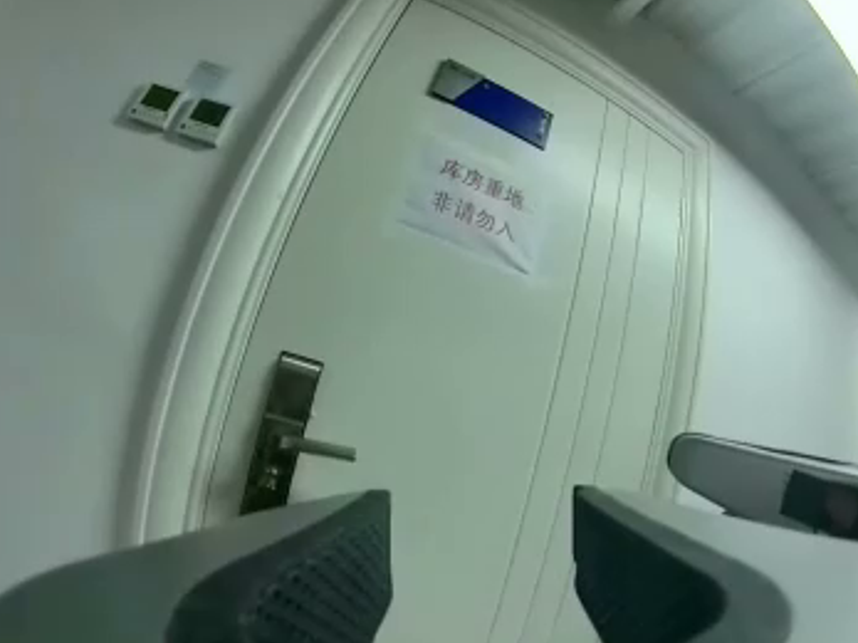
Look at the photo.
- width of the white notice in scene: 30 cm.
- the door handle near (295, 377) z-depth: 56 cm.
- the white notice z distance from camera: 73 cm.
